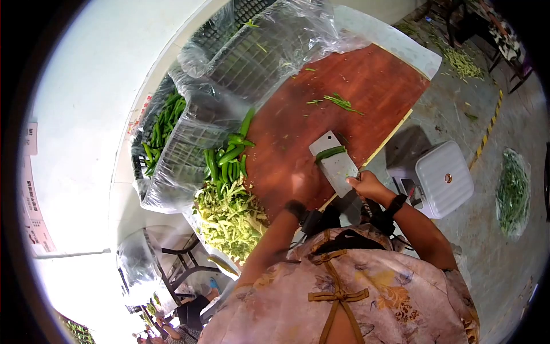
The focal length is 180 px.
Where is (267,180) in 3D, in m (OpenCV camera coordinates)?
(-0.078, -0.006, 0.581)

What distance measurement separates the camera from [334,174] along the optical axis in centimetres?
49.4

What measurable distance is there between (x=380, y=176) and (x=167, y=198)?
124.2cm

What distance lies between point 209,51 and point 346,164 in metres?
0.69

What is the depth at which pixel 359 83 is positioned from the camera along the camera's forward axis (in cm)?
49.3

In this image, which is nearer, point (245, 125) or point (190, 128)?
point (190, 128)

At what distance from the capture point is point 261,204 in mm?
594

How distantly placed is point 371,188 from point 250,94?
1.539 ft

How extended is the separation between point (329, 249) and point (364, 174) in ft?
0.71

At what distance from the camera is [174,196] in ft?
1.89

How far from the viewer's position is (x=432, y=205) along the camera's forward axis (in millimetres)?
594

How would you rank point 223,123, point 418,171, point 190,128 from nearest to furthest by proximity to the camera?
point 190,128 < point 223,123 < point 418,171

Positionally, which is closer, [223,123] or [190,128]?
[190,128]

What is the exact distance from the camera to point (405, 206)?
339 millimetres

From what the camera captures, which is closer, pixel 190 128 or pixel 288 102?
pixel 190 128

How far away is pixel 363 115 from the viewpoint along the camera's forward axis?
495 millimetres

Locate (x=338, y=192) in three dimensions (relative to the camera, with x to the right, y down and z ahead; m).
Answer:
(0.137, 0.029, 0.489)

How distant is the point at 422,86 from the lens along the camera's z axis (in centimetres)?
39.2

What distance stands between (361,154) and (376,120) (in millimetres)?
122

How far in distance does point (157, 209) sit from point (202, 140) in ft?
1.00

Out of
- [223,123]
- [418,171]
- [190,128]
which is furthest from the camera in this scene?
[418,171]

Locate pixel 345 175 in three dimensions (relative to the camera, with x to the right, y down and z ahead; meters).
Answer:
(0.152, -0.018, 0.479)

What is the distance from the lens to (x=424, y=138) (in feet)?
3.43
